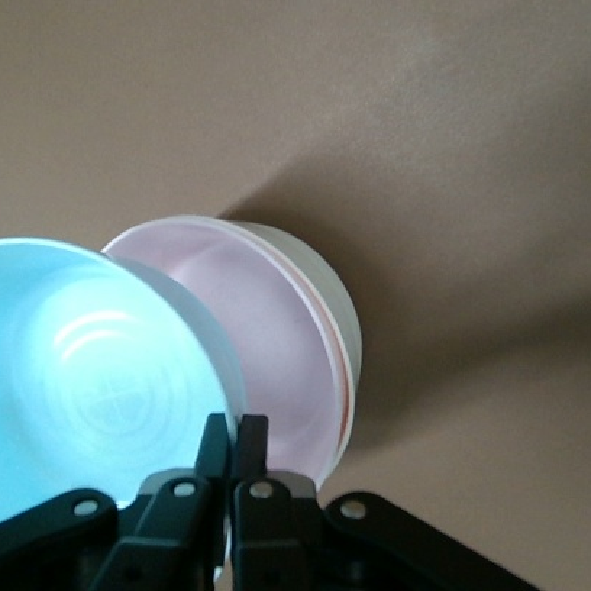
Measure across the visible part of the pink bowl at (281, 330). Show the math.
Actual span ≈ 10.1 cm
Opposite edges: (183, 216), (351, 430)
Span in pixels = sqrt((351 - 183)^2 + (430 - 216)^2) = 272 px
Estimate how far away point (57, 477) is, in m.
0.198
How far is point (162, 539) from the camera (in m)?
0.098
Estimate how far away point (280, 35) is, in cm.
22.3
